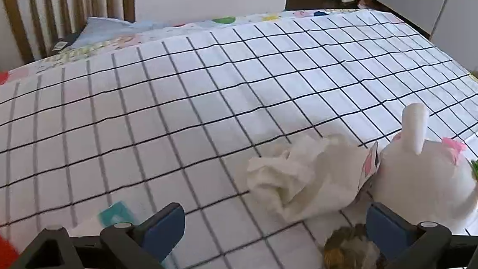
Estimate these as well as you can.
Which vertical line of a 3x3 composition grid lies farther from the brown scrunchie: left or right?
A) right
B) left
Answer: B
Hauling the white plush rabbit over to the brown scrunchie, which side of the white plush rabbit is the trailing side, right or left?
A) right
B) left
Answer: A
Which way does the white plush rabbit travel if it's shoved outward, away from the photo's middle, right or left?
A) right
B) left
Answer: A
